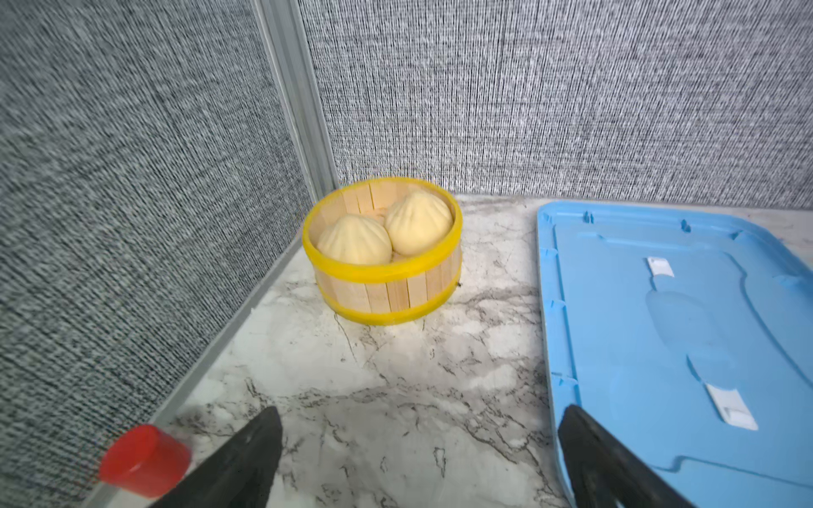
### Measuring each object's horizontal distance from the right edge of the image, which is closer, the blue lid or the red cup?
the blue lid

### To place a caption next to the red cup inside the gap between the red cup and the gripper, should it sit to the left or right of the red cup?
right

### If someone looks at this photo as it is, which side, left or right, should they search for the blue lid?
right

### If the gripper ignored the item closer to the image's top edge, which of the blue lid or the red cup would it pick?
the red cup

